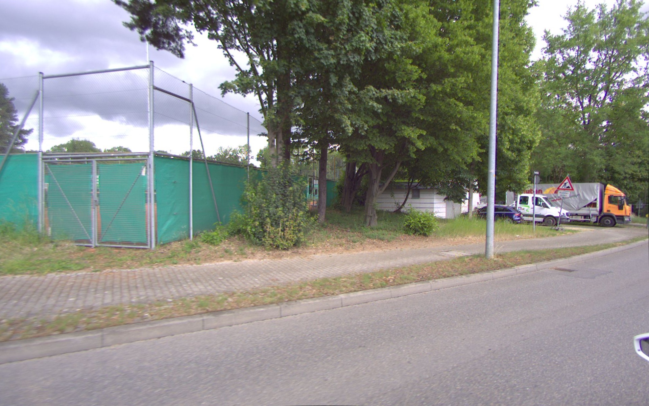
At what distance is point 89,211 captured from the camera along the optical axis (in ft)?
25.2

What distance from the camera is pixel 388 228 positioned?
12443 millimetres

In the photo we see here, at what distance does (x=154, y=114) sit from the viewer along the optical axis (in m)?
7.52

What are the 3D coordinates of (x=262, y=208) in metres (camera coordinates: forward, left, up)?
(7.89, 1.53, -0.07)

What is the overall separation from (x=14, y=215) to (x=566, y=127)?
36.8 m

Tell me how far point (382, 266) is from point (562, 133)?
103 ft

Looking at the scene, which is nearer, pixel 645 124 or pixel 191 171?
pixel 191 171

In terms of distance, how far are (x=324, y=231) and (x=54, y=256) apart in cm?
657

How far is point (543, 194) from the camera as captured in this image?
30527 millimetres

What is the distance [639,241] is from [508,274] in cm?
1263

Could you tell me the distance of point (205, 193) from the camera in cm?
973

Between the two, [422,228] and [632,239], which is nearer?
[422,228]

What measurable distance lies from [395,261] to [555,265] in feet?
14.8

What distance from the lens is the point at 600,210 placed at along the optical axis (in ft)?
91.1

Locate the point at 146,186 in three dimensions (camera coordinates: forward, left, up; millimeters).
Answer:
(7400, 4003, 395)

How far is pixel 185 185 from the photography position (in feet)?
28.7

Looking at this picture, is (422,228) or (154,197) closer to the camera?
(154,197)

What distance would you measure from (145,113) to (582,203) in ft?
111

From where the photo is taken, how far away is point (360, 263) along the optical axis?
24.1 ft

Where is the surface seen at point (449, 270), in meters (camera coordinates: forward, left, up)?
(6.76, -2.48, -1.27)

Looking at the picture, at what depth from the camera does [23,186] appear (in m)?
8.22

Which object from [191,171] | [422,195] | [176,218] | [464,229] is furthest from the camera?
[422,195]

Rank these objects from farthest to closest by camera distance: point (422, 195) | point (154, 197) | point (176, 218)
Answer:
point (422, 195)
point (176, 218)
point (154, 197)
